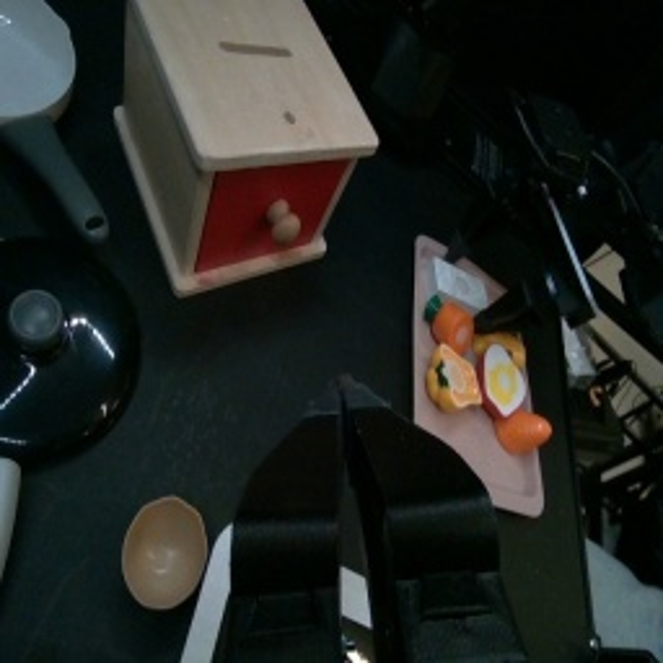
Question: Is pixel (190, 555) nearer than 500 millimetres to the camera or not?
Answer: Yes.

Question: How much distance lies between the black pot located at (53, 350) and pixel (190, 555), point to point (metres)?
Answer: It's about 0.116 metres.

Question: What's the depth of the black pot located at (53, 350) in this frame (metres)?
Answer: About 0.226 metres from the camera.

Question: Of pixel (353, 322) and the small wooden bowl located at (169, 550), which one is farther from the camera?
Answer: Pixel (353, 322) is farther.

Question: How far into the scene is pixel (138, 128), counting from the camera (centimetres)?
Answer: Looks like 30.2 centimetres.

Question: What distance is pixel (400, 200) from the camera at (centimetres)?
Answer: 46.9 centimetres.

